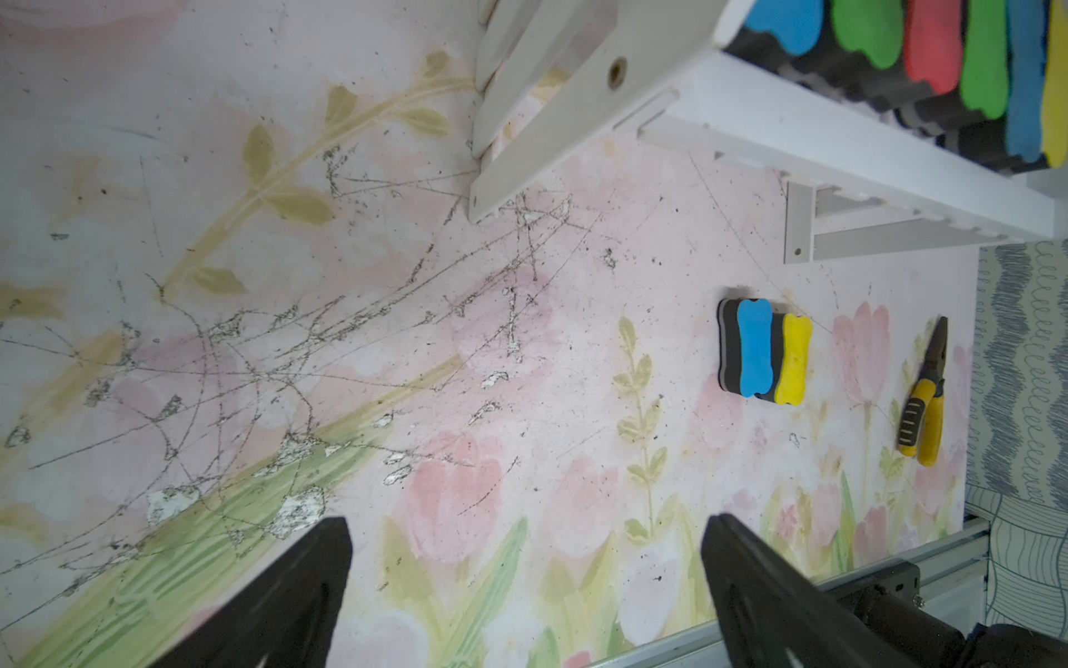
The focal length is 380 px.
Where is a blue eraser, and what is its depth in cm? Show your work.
Pixel: (754, 309)
Endpoints: (754, 300), (756, 393)
Size in pixels = sqrt((756 - 754)**2 + (393 - 300)**2) = 93 px
Physical size ~ 6.9 cm
Distance = focal length * physical size / size in pixels = 380 * 6.9 / 93 = 28.2 cm
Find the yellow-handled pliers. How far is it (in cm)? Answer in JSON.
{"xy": [921, 416], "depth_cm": 41.0}
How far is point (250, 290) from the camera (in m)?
0.180
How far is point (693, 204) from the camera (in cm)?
28.9
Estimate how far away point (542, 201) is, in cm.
23.9
